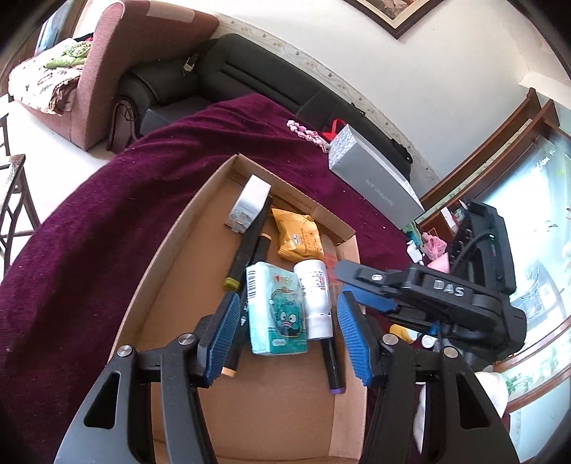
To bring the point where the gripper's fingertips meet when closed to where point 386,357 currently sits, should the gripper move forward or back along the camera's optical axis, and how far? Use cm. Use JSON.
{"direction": "back", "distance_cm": 6.3}

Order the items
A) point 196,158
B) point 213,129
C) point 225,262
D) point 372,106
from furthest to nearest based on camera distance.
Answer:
point 372,106
point 213,129
point 196,158
point 225,262

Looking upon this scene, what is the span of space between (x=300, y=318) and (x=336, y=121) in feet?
4.471

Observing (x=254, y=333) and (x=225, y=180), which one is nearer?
(x=254, y=333)

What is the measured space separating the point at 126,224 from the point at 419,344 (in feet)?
1.557

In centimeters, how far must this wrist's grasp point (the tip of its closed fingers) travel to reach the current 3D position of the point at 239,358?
6.9

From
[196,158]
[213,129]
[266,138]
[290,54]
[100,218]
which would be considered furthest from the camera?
[290,54]

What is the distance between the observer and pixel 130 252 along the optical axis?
0.457 feet

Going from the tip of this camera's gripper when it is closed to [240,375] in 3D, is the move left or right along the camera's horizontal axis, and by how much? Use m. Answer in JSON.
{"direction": "left", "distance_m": 0.035}

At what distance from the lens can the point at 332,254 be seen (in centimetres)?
27.9

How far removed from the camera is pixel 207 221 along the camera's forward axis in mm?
206

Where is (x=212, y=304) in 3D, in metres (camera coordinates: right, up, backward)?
(-0.059, -0.050, -0.164)

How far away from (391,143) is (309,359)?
1.686 m

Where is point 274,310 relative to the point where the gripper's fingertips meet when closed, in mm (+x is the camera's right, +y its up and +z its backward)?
(-9, -17, -29)

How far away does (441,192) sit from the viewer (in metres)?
1.441

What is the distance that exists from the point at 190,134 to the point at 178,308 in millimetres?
222

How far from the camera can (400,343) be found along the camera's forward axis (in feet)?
0.229

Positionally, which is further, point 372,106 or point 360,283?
point 372,106

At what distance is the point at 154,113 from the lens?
762 millimetres

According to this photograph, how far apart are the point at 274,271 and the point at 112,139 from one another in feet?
4.398

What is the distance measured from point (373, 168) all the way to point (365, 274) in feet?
1.279

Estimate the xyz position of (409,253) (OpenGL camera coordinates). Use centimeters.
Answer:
(33.2, -3.2, -52.1)

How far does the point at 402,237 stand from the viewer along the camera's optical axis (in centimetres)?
55.5

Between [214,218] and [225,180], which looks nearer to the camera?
[214,218]

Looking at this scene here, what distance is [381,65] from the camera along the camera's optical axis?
1073 mm

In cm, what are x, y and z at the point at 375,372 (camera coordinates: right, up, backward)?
(3.1, -4.6, -6.2)

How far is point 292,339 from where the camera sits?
16.1 cm
